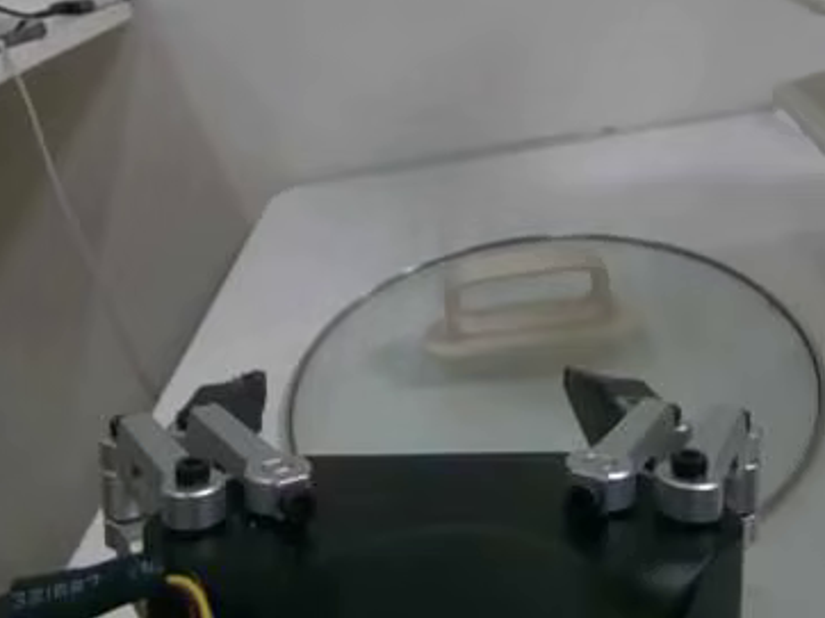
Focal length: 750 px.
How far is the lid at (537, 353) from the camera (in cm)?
42.8
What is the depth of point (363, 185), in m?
0.719
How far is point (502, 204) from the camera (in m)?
0.621
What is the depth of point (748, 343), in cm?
40.0
